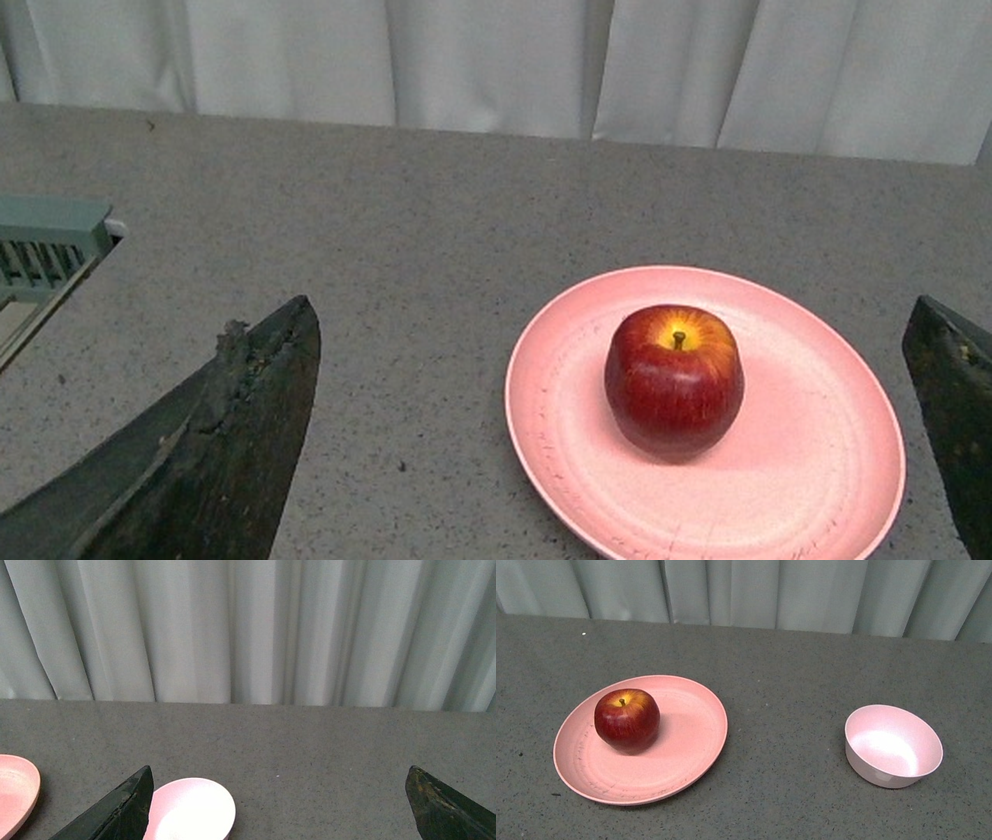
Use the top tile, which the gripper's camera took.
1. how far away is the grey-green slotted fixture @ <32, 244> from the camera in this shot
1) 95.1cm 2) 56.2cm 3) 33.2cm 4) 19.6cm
2) 56.2cm
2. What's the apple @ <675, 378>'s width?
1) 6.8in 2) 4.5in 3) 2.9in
3) 2.9in
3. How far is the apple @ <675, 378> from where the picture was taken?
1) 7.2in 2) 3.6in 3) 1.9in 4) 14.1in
4) 14.1in
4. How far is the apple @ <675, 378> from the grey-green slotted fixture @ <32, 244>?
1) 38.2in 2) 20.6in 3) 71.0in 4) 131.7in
2) 20.6in
